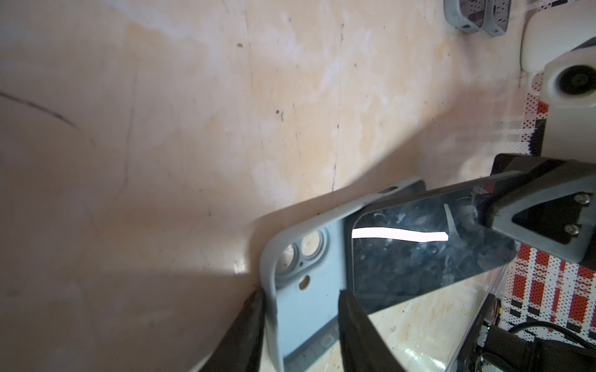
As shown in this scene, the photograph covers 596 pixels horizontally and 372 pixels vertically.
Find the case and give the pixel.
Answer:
(319,290)

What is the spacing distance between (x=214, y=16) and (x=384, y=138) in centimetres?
11.5

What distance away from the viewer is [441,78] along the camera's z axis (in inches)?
7.29

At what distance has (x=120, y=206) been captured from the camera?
0.063 m

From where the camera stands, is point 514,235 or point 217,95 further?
point 514,235

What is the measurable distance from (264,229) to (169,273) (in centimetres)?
3.8

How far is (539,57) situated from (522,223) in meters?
0.381

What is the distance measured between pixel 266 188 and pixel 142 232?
0.151ft

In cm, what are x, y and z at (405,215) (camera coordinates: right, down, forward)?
(6.1, 1.8, 12.4)

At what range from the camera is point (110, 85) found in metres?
0.059

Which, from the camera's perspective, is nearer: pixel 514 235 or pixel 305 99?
pixel 305 99

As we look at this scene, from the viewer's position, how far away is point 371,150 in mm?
135

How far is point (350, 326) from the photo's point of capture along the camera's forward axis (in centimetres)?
7.7

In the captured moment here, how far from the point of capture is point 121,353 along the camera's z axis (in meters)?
0.068

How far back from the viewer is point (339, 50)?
10.9 centimetres

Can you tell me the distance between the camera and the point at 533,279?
0.562 meters

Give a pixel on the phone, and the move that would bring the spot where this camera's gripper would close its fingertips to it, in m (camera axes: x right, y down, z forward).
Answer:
(419, 257), offset (0.076, -0.007, 0.040)

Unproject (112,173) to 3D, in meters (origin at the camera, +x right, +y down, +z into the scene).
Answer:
(-0.056, -0.003, 0.061)

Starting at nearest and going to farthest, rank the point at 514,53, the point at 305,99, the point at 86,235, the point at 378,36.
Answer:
1. the point at 86,235
2. the point at 305,99
3. the point at 378,36
4. the point at 514,53
